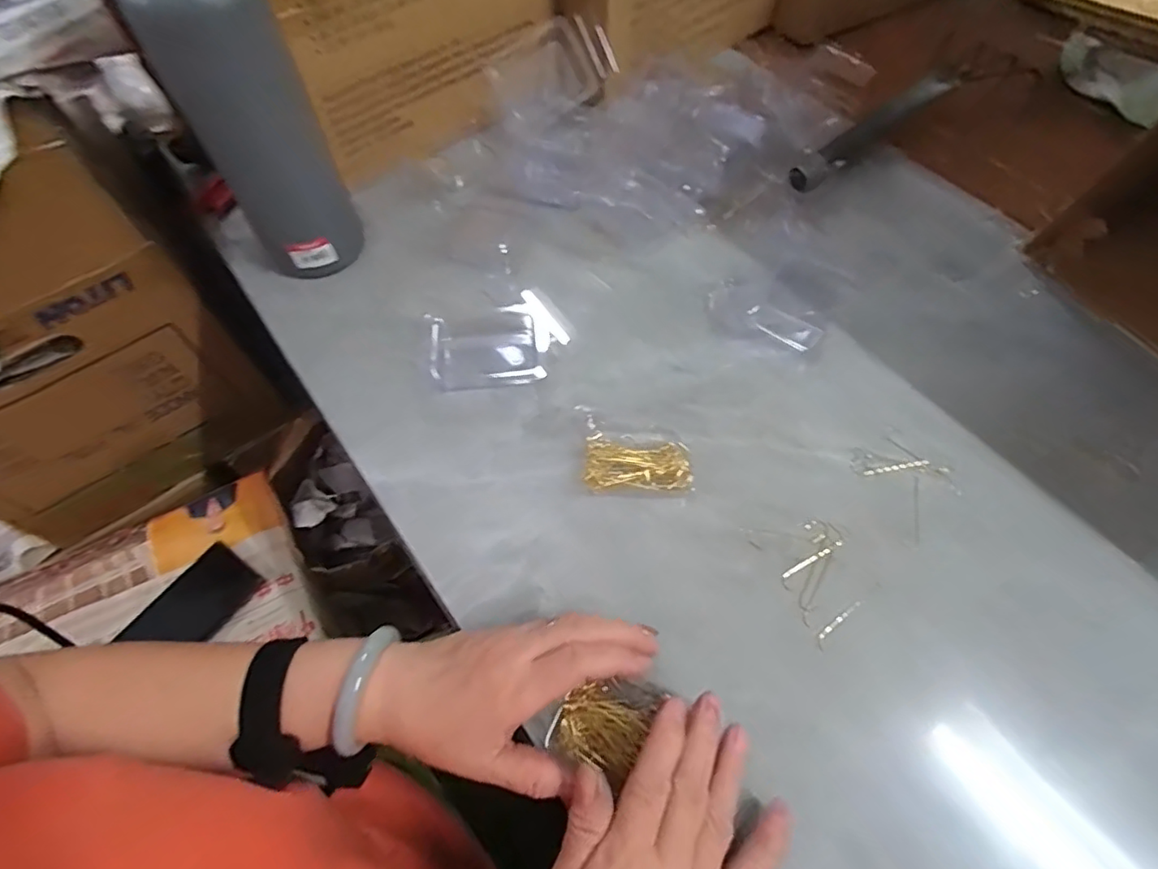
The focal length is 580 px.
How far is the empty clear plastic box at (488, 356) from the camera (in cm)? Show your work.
Opposite edges: (429, 357), (537, 347)
Real size ≈ 8.6 cm
Apparent size = sqrt((537 - 429)^2 + (357 - 347)^2) = 108 px
Depth = focal length * real size / apparent size = 580 * 8.6 / 108 = 46.2 cm
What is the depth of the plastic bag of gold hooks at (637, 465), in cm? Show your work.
Opposite edges: (583, 461), (690, 463)
Real size ≈ 7.5 cm
Apparent size = sqrt((690 - 583)^2 + (463 - 461)^2) = 107 px
Depth = focal length * real size / apparent size = 580 * 7.5 / 107 = 40.7 cm
